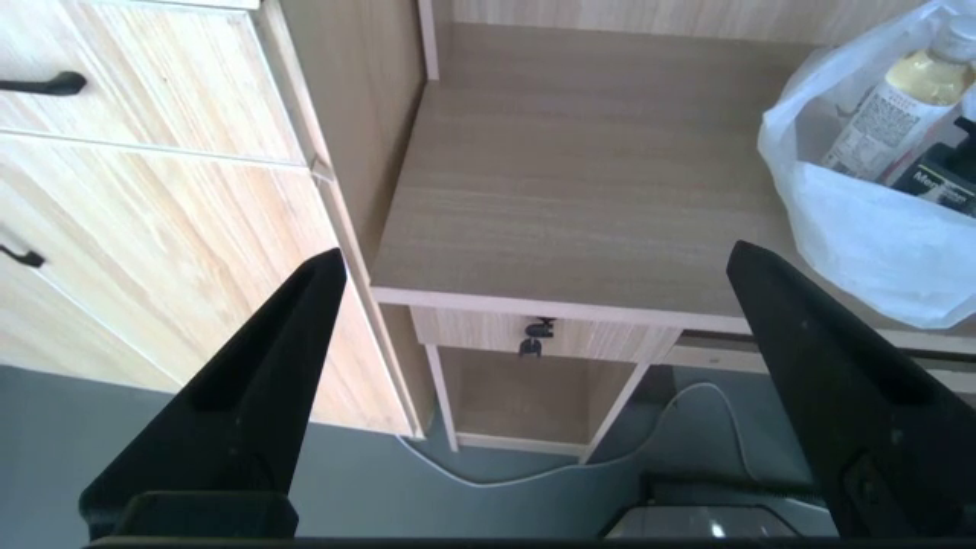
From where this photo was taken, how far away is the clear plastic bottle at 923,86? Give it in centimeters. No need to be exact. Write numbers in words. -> forty-five centimetres
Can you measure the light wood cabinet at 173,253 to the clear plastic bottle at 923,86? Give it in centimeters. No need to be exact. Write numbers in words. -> seventy-six centimetres
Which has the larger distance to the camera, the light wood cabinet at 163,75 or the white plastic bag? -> the white plastic bag
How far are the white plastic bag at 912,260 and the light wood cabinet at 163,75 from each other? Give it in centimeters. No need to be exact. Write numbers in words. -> sixty centimetres
